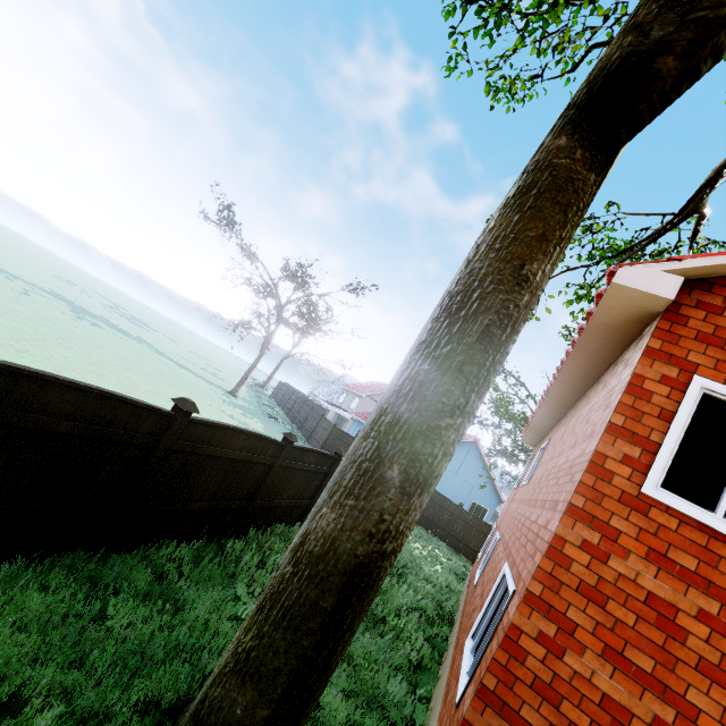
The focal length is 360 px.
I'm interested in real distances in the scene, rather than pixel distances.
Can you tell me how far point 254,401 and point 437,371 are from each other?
33788 millimetres

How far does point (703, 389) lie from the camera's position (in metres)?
3.86

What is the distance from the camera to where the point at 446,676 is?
6.19 m

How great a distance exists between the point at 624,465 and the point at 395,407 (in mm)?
3101

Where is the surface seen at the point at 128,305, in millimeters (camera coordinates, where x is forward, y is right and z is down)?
(58688, -37872, -9262)

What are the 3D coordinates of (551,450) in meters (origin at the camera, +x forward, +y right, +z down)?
(8.18, 4.26, 1.98)

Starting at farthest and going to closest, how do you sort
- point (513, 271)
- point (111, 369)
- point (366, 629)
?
point (111, 369)
point (366, 629)
point (513, 271)

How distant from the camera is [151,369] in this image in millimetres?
19984

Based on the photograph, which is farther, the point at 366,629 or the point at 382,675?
the point at 366,629

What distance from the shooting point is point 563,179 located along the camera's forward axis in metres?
2.28

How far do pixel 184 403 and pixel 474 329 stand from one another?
438 centimetres

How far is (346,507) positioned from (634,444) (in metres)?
3.43

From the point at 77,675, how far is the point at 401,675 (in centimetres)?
502

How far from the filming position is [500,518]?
521 inches

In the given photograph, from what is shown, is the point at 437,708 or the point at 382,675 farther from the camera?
the point at 382,675

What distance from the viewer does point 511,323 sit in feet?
7.43

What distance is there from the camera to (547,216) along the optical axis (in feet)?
7.42

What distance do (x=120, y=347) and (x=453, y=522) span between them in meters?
21.4

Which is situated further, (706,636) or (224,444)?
(224,444)

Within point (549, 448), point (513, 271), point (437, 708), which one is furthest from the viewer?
point (549, 448)

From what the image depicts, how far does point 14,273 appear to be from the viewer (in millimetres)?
23359

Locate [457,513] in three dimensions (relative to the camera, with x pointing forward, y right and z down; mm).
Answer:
(20688, 5398, 8566)

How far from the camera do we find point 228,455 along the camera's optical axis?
21.1 ft
